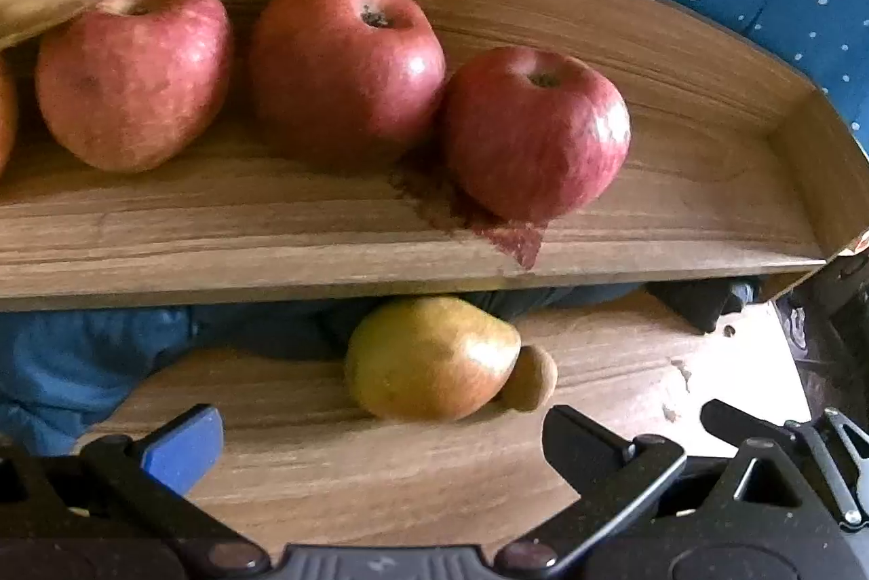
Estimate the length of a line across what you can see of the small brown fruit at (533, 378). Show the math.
Physical size ≈ 2.9 cm
Endpoints: (517, 411), (547, 352)
Size in pixels = √((547 − 517)² + (411 − 352)²) = 66 px
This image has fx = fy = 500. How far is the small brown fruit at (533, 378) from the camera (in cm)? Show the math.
Depth = focal length × physical size ÷ size in pixels = 500 × 2.9 ÷ 66 = 22.0 cm
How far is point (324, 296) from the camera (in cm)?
16.1
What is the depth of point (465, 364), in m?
0.17
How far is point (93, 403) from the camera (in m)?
0.16
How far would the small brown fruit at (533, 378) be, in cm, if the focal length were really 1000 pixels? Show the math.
Depth = focal length × physical size ÷ size in pixels = 1000 × 2.9 ÷ 66 = 43.9 cm
